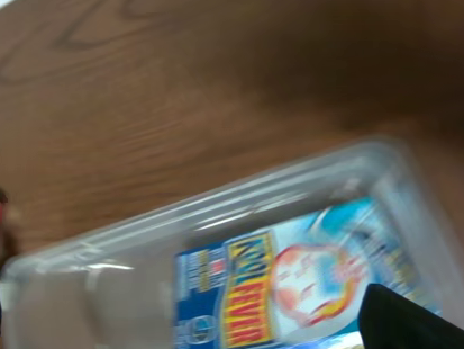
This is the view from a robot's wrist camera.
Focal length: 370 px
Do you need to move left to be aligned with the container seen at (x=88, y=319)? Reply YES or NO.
YES
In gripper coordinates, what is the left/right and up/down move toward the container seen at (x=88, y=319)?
left by 9.7 centimetres, then down by 22.3 centimetres
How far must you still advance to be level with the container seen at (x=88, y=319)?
21.4 centimetres
